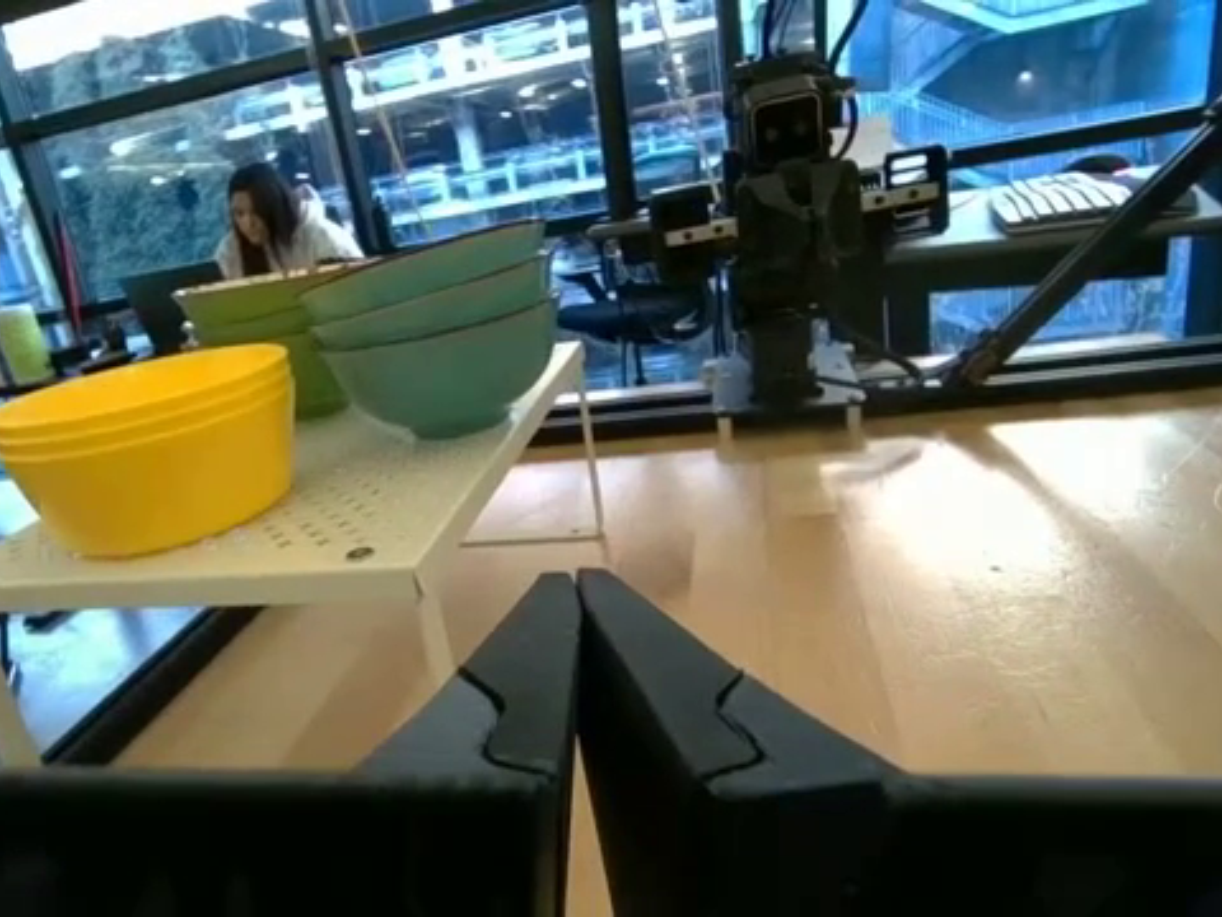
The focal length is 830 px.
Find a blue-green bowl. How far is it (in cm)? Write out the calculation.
Pixel: (479, 301)
Endpoints: (323, 348), (549, 277)
Span in the image = sqrt((549 - 323)^2 + (348 - 277)^2) = 237 px
Actual span: about 10.3 cm
Depth = focal length * actual span / span in the image = 830 * 10.3 / 237 = 36.1 cm
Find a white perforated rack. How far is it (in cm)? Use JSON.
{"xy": [355, 538], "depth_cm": 29.2}
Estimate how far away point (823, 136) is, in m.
0.550
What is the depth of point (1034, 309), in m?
0.654
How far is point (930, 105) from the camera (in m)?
2.777
